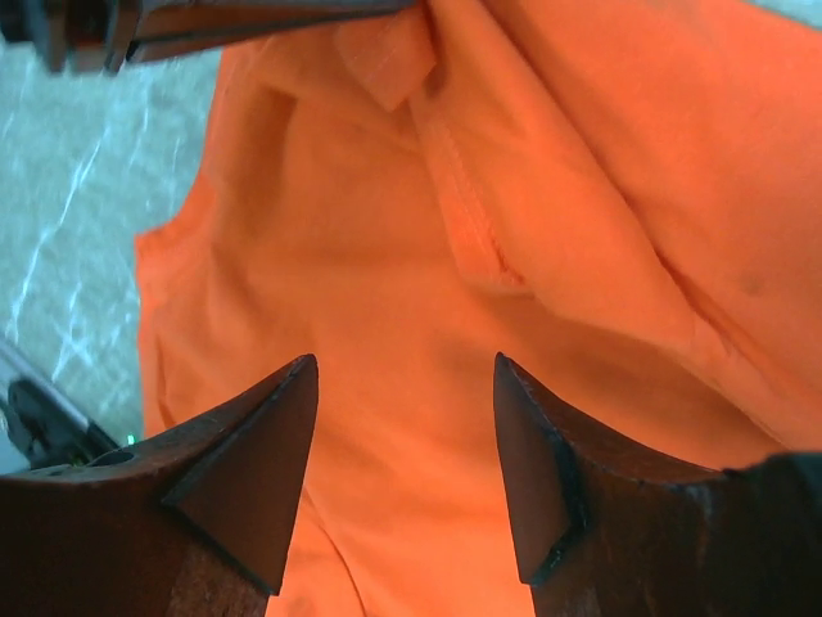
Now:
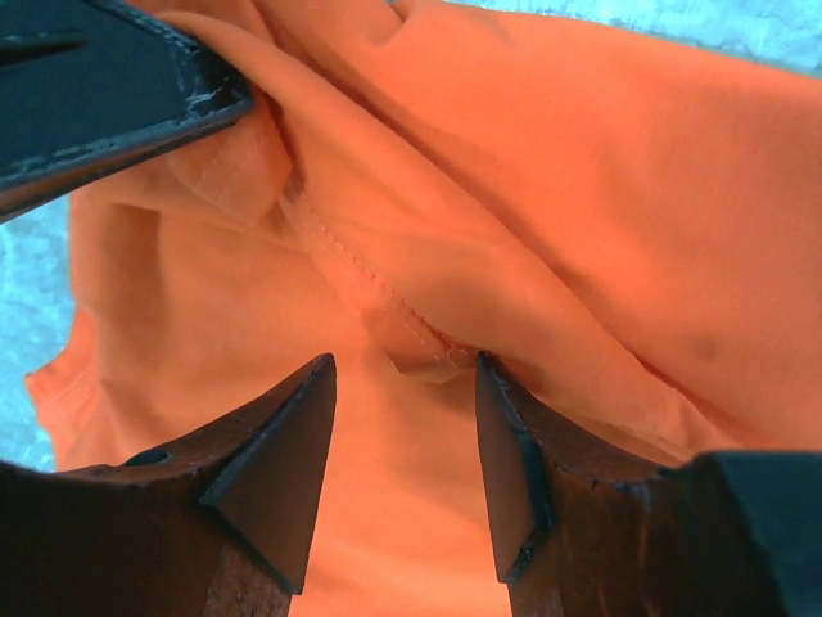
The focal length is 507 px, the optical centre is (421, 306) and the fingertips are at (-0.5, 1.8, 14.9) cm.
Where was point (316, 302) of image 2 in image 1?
[416, 203]
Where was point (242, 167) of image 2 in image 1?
[393, 52]
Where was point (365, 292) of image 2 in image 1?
[460, 201]
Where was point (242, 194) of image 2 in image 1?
[388, 77]
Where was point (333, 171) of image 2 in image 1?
[468, 81]
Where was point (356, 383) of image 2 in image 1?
[433, 280]
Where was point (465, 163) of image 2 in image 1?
[576, 95]
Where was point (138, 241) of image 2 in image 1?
[274, 123]
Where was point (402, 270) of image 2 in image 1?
[496, 186]
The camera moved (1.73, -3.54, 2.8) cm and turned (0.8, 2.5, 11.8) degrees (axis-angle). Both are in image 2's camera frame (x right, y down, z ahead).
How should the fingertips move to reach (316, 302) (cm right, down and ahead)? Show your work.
Same point in image 1: (416, 203)
Lens distortion: small
Without the rotation = (416, 203) rotated by (-0.8, -2.5, -11.8) degrees = (374, 216)
Disparity in y = 216 - 302 = -86 px
Pixels from centre = 216 - 306 = -90 px
Depth = (focal length · move down - pixels from centre · move ahead) / disparity = (507 · (-3.54) - (-90) · 2.8) / (-86) = (-1794.78 - (-252)) / (-86) = -1542.78 / (-86) = 17.9 cm
Right of the camera = (x - centre x) · depth / focal length = (316 - 421) · 17.9 / 507 = -3.7 cm
Down from the camera = (y - centre y) · depth / focal length = (302 - 306) · 17.9 / 507 = -0.1 cm
Offset = (right, down, depth) - fingertips = (-3.7, -0.1, 17.9) - (-0.5, 1.8, 14.9) = (-3.2, -1.9, 3.0) cm
Would closing now pinch that exact spot? no
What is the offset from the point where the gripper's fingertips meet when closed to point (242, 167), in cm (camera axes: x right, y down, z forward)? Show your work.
Same point in image 1: (393, 52)
Lens distortion: small
Without the rotation = (393, 52) rotated by (-0.8, -2.5, -11.8) degrees = (321, 73)
Disparity in y = 73 - 167 = -94 px
Pixels from centre = 73 - 306 = -233 px
Depth = (focal length · move down - pixels from centre · move ahead) / disparity = (507 · (-3.54) - (-233) · 2.8) / (-94) = (-1794.78 - (-652.4)) / (-94) = -1142.38 / (-94) = 12.2 cm
Right of the camera = (x - centre x) · depth / focal length = (242 - 421) · 12.2 / 507 = -4.3 cm
Down from the camera = (y - centre y) · depth / focal length = (167 - 306) · 12.2 / 507 = -3.3 cm
Offset = (right, down, depth) - fingertips = (-4.3, -3.3, 12.2) - (-0.5, 1.8, 14.9) = (-3.8, -5.1, -2.7) cm
Would closing now pinch that exact spot? no
